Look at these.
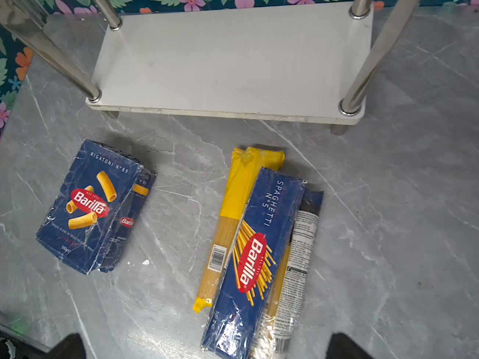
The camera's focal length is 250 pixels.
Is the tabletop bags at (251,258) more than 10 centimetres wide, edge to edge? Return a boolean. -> false
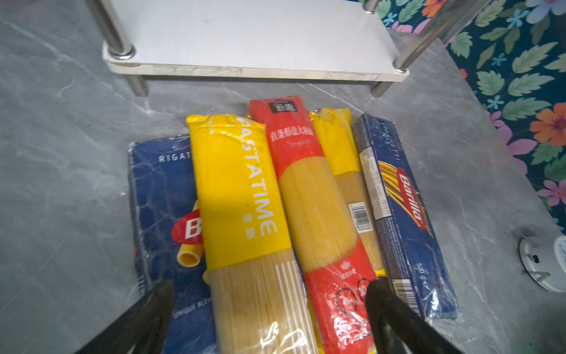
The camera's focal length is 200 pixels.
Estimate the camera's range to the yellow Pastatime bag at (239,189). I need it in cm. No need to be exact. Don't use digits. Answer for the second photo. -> nineteen centimetres
